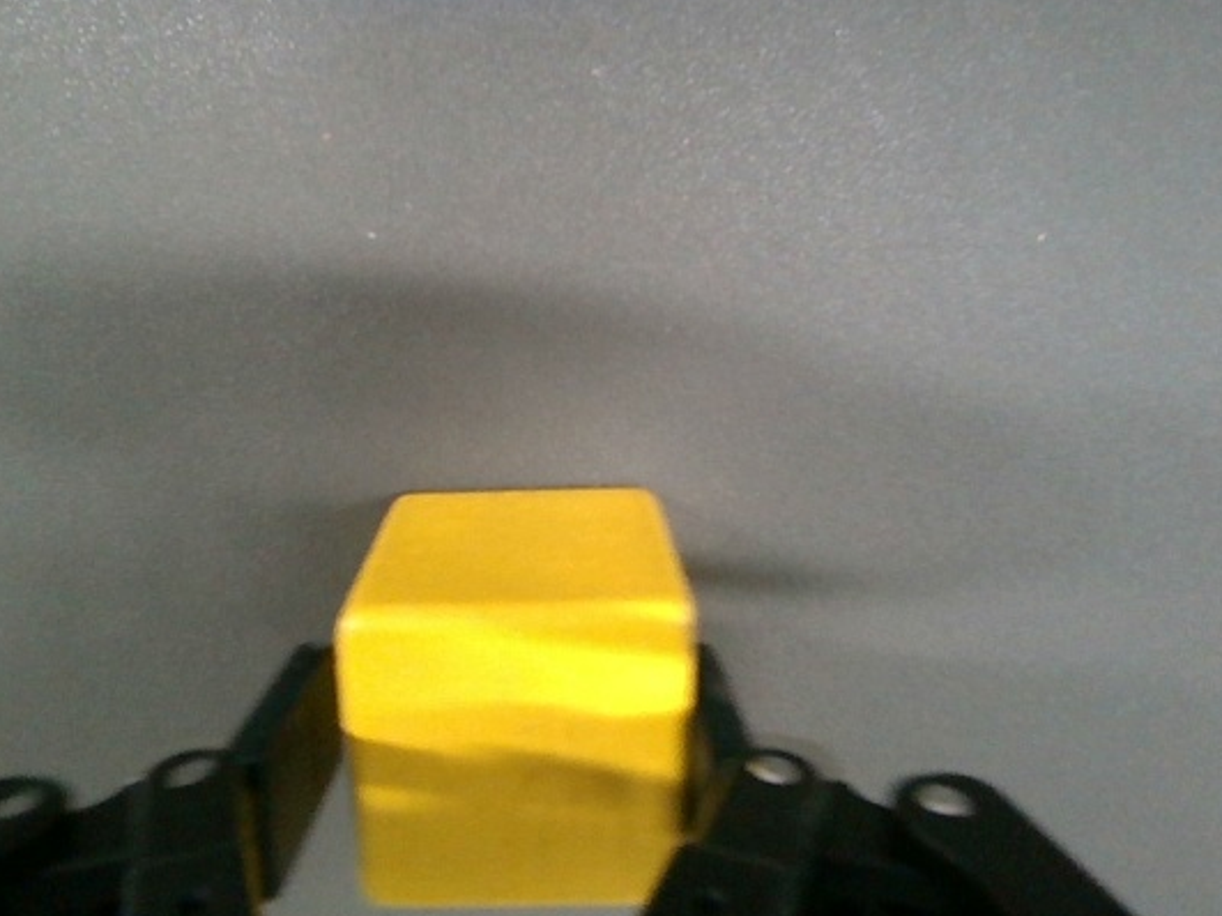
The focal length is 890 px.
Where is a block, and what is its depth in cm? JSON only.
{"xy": [516, 638], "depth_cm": 12.2}
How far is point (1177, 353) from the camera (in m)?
0.163
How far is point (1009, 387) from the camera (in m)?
0.164
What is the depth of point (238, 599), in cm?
17.0
